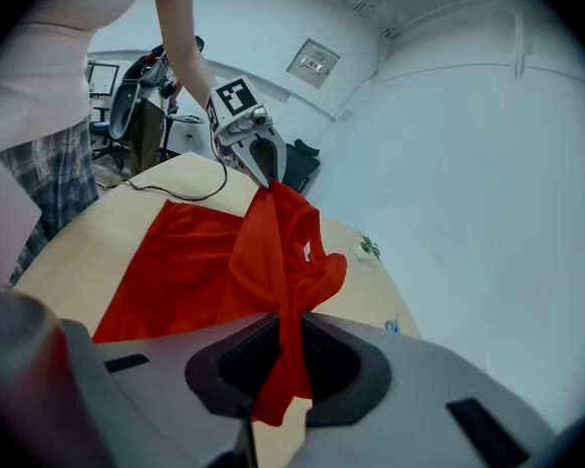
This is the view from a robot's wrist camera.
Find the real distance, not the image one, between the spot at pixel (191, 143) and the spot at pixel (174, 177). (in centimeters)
212.2 cm
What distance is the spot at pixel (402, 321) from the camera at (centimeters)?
41.4 cm
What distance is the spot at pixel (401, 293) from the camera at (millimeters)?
549 mm
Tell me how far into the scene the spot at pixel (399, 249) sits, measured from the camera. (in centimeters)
63.5 cm
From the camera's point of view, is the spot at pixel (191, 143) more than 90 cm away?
yes
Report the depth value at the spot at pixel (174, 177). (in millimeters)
367 mm
